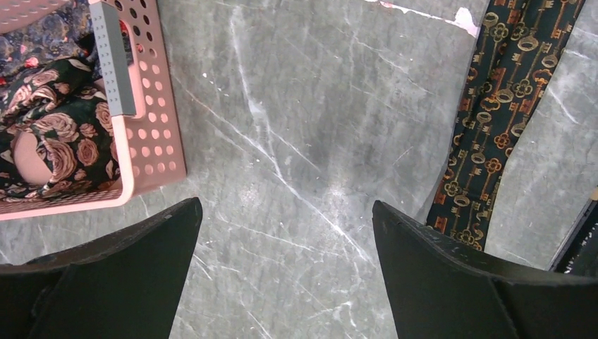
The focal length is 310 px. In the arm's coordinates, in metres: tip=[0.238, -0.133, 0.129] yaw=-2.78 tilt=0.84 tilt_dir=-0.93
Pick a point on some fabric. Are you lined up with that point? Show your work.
Fabric: pixel (526, 25)
Spot straight below the gripper: (332, 180)
Offset right in the image ≈ 0.134 m
Offset up in the image ≈ 0.114 m
Image right, in the arm's axes = (cos(yaw), sin(yaw)) = (cos(-2.78), sin(-2.78)) = (-0.935, -0.354)
Image up, in the arm's axes = (-sin(yaw), cos(yaw)) = (0.354, -0.935)
Move = offset right * image right + offset up * image up = 0.134 * (-0.935, -0.354) + 0.114 * (0.354, -0.935) = (-0.085, -0.154) m
Target = tip + move = (0.238, -0.133) + (-0.085, -0.154) = (0.153, -0.287) m
Length of the move = sqrt((-0.085)^2 + (-0.154)^2) = 0.176 m
Lined up (within 0.02 m)? 0.176 >= 0.02, so no
